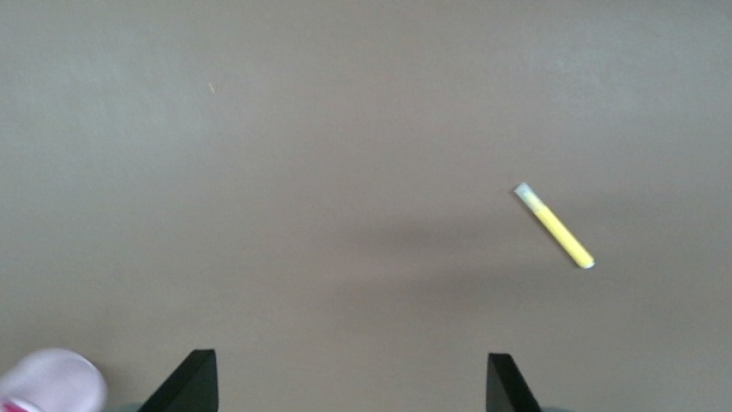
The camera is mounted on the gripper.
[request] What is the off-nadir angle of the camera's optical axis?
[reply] 9 deg
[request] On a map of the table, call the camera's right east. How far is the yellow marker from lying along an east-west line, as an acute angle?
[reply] 45 deg
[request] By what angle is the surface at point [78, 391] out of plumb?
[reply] 11 deg
